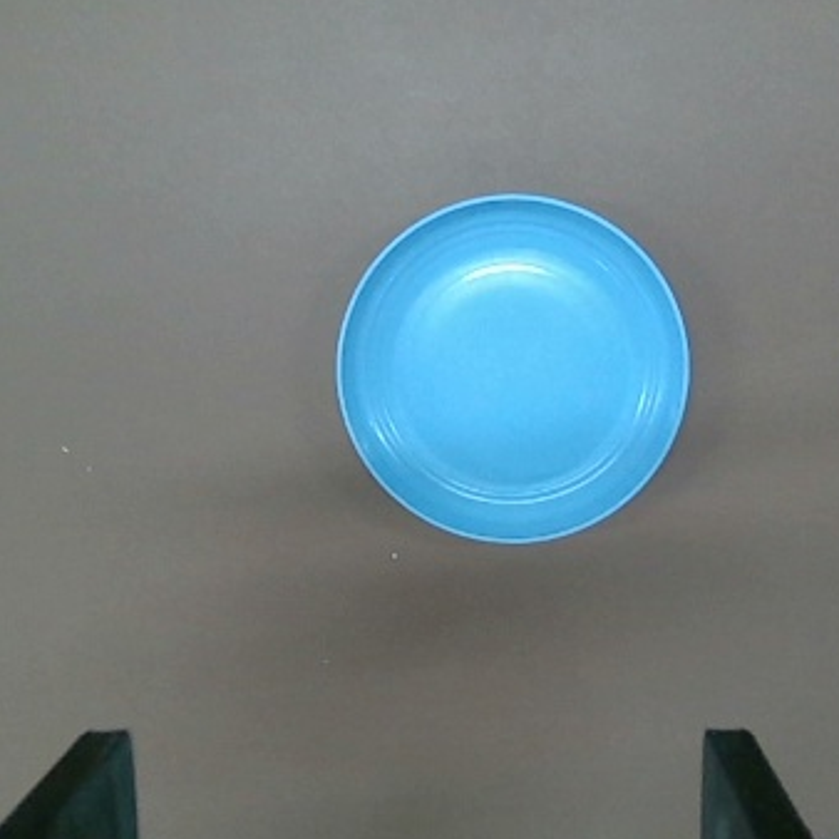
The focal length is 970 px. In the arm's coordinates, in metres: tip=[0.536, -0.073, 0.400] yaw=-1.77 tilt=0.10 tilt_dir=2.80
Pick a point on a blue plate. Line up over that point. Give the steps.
Blue plate: at (515, 346)
Going straight down, the gripper lands at: (473, 369)
Offset right in the image ≈ 0.025 m
Offset up in the image ≈ 0.013 m
Image right, in the arm's axes = (cos(yaw), sin(yaw)) = (cos(-1.77), sin(-1.77)) = (-0.198, -0.980)
Image up, in the arm's axes = (-sin(yaw), cos(yaw)) = (0.980, -0.198)
Move = offset right × image right + offset up × image up = 0.025 × (-0.198, -0.980) + 0.013 × (0.980, -0.198) = (0.008, -0.027) m
Goal = tip + move = (0.536, -0.073) + (0.008, -0.027) = (0.544, -0.100) m
Length of the move = √(0.008² + (-0.027)²) = 0.028 m
Lined up already (within 0.02 m)? 0.028 ≥ 0.02, so no
